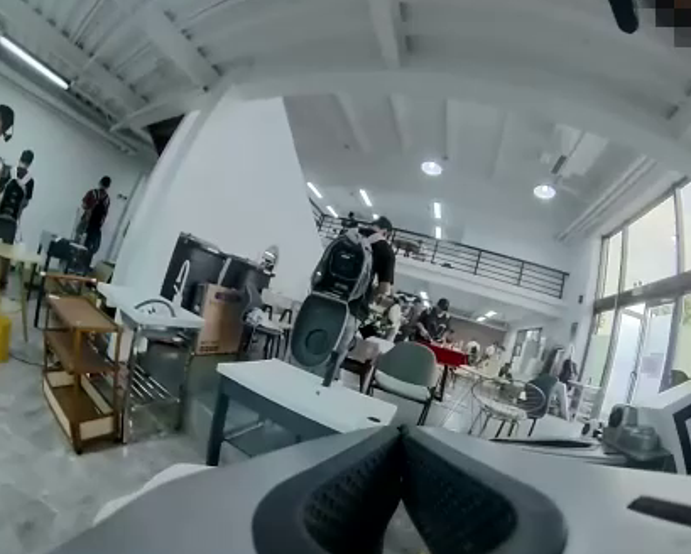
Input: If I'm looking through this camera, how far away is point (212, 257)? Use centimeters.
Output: Looks like 259.2 centimeters.
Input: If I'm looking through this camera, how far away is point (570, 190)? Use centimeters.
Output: Looks like 393.0 centimeters.
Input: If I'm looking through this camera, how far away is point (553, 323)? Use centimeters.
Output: Looks like 439.8 centimeters.
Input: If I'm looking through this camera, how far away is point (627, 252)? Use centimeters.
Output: Looks like 321.0 centimeters.
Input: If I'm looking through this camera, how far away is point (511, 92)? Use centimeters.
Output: Looks like 118.7 centimeters.
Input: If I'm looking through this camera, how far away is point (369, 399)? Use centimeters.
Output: Looks like 113.8 centimeters.
